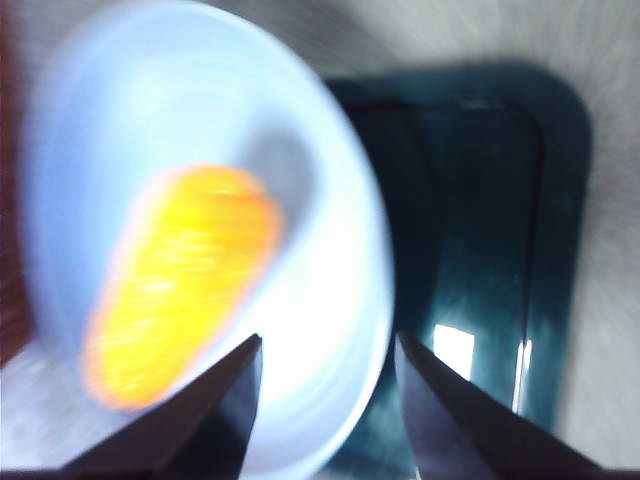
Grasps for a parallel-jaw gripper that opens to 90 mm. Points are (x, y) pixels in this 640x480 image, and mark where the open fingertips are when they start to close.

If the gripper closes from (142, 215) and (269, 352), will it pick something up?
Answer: Yes

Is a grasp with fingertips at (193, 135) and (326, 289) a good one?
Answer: No

